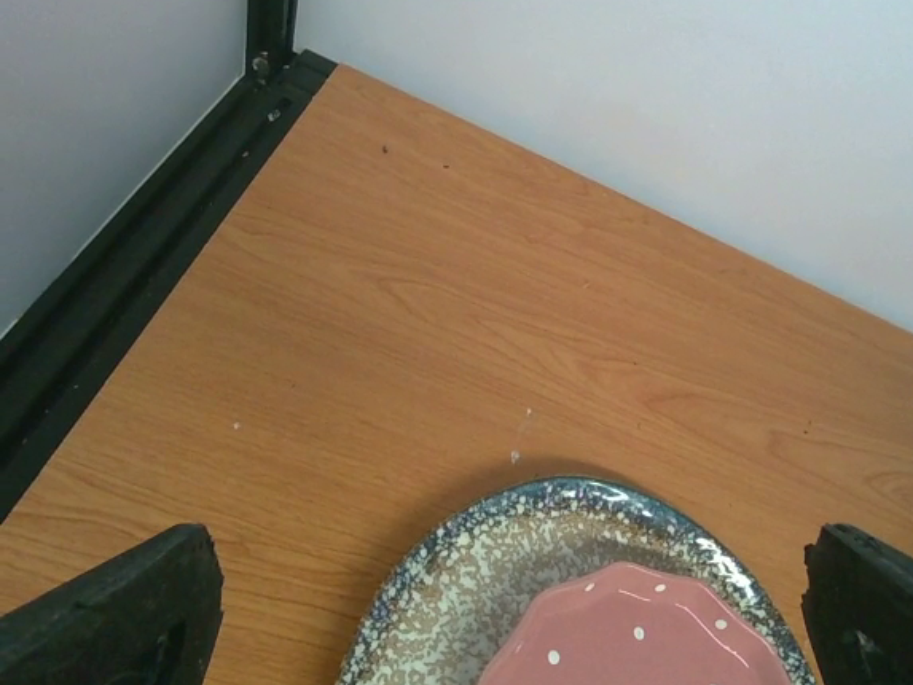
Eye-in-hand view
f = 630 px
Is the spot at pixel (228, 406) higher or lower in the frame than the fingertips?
higher
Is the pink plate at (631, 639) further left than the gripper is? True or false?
false
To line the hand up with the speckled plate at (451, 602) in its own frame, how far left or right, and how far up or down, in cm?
left: 3.0; down: 18.4
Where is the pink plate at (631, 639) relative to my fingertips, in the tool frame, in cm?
right: 6.4; down: 21.2; forward: 15.9
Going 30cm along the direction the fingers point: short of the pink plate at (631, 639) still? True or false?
false
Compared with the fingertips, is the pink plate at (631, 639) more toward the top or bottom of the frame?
bottom
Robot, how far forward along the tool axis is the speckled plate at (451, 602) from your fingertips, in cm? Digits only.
15.7
